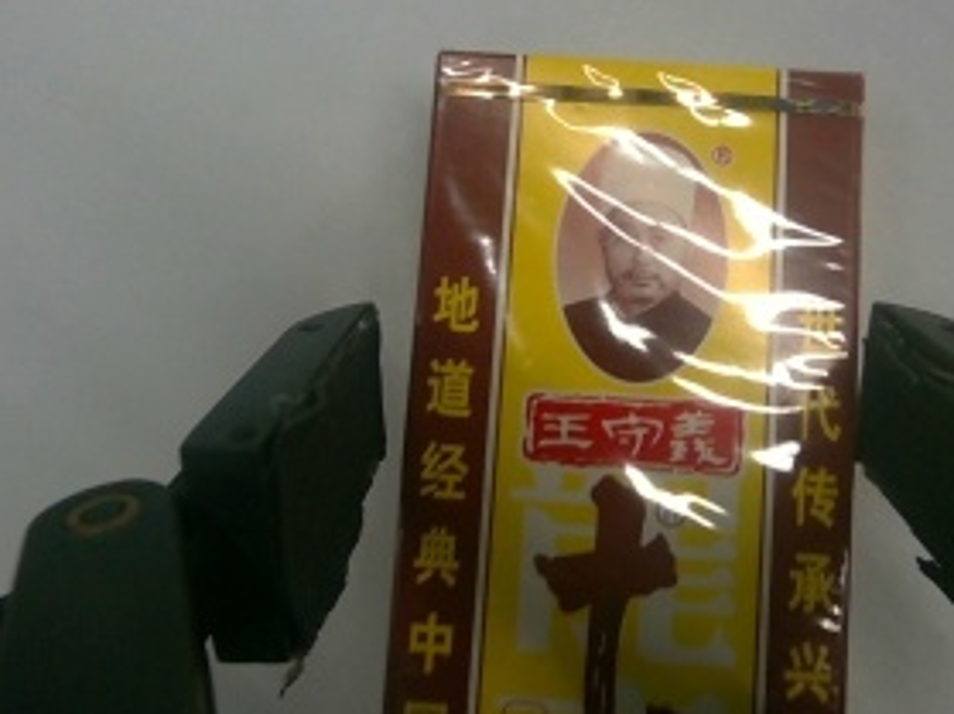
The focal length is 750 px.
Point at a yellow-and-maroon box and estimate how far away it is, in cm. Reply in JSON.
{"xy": [630, 456], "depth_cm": 9.7}
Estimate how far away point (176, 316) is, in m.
0.125
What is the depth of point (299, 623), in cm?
6.9
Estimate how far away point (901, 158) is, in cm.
12.4
